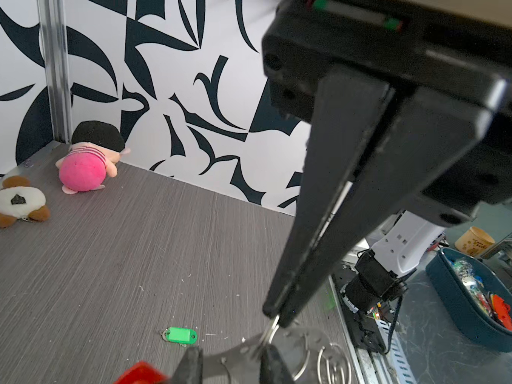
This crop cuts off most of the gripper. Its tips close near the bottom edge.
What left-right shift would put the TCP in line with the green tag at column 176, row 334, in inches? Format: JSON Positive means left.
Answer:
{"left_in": 3.1}
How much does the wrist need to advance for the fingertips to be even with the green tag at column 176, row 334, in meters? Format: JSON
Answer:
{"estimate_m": 0.215}
